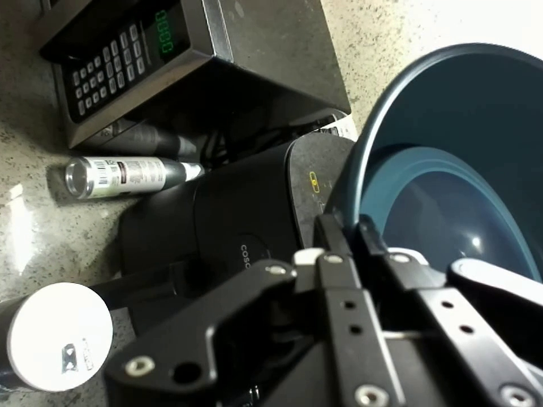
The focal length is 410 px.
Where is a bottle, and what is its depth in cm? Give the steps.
Position in the image: (127, 176)
Endpoints: (134, 157), (134, 193)
Size in pixels = 193 − 157 = 36 px
Actual size ≈ 4.9 cm
Distance = focal length × actual size / size in pixels = 410 × 4.9 / 36 = 55.8 cm
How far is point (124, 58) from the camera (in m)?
0.445
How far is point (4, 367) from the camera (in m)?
0.317
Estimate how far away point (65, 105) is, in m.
0.514
